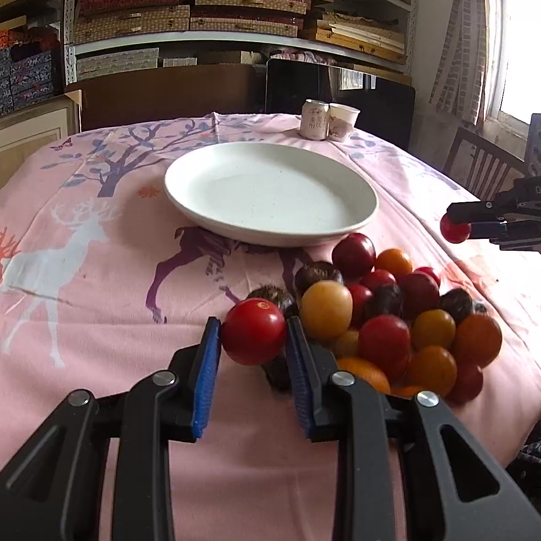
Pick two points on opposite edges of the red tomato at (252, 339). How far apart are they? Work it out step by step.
Real size ≈ 3.0 cm
Edges: (250, 366), (256, 298)
Size in pixels = √((256 - 250)² + (366 - 298)²) = 68 px
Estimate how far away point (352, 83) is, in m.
1.20
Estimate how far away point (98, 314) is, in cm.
19.5
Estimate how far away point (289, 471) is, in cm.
11.7
